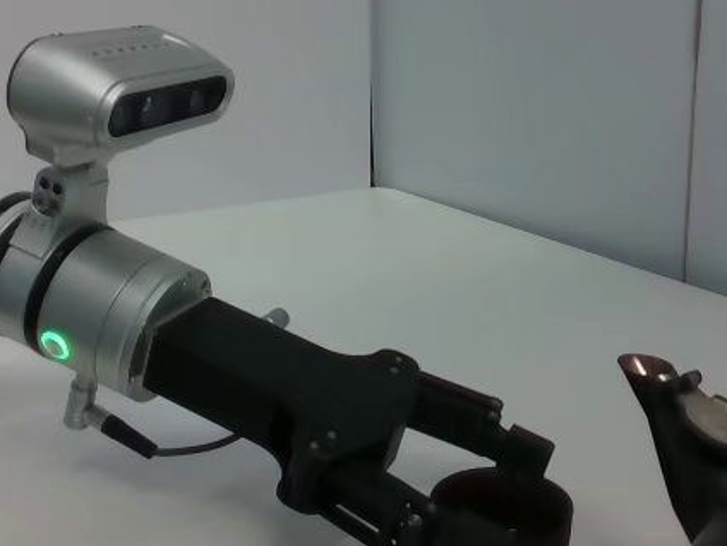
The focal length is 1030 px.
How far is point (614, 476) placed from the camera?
1.490 ft

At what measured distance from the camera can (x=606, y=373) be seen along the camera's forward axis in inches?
22.22

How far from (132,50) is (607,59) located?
45.5 centimetres

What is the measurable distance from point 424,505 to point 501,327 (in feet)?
0.98

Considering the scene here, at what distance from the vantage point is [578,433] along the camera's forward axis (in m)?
0.49

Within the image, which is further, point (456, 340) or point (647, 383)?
point (456, 340)

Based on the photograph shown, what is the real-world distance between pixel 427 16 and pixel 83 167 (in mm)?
573

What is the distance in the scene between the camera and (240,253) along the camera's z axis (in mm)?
805

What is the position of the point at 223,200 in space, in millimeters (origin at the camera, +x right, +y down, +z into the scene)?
(-129, -67, 956)

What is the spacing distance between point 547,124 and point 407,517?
52.6 centimetres

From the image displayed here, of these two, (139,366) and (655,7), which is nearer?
(139,366)

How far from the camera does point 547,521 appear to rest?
0.38 m

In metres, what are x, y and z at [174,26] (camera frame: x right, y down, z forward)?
(-0.163, -0.211, 0.886)

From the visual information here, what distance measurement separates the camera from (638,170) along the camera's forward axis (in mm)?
742

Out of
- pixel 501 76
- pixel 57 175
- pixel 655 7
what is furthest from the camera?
pixel 501 76

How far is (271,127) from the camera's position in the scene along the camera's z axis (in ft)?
3.15

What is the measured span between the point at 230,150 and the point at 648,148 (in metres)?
0.39

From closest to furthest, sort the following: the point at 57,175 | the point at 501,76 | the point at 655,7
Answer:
the point at 57,175 → the point at 655,7 → the point at 501,76

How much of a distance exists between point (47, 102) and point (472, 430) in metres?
0.20

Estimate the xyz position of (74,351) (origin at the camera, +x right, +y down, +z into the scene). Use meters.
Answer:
(-0.109, 0.029, 0.397)

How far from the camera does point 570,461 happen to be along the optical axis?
18.38 inches

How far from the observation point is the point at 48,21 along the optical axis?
0.83 metres

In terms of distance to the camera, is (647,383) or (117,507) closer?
(647,383)
